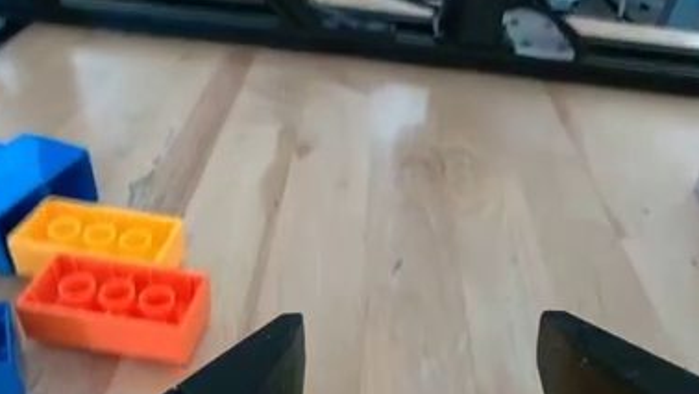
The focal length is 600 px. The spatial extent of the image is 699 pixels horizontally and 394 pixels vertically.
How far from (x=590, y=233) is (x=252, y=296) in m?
0.189

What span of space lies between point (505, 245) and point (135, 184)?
0.201 meters

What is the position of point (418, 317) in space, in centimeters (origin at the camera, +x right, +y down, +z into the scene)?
(3.1, 5.4, 26.4)

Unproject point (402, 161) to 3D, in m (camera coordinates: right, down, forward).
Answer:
(0.033, -0.021, 0.374)

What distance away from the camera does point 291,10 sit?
1.584 feet

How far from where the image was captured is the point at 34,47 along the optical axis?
46.1 cm

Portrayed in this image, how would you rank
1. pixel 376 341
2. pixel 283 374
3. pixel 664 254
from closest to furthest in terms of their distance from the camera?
pixel 283 374 → pixel 376 341 → pixel 664 254

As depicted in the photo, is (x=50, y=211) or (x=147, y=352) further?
(x=50, y=211)

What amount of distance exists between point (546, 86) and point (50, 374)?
0.418m

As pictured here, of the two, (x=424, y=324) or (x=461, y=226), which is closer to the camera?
(x=424, y=324)

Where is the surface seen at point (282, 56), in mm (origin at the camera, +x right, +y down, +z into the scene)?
(-54, -112, 490)

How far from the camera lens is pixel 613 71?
0.497 metres

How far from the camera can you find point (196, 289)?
0.236 meters

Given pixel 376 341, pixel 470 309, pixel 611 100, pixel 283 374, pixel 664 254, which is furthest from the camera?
pixel 611 100

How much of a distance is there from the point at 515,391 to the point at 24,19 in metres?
0.467

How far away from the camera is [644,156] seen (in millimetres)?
411

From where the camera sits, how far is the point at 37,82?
0.417m

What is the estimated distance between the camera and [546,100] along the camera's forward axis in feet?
1.546

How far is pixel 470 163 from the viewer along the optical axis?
380 mm

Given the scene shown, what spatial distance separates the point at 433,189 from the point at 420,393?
14.7cm

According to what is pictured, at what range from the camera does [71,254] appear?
9.55 inches

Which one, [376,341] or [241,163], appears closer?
[376,341]

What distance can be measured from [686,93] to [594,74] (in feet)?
0.273
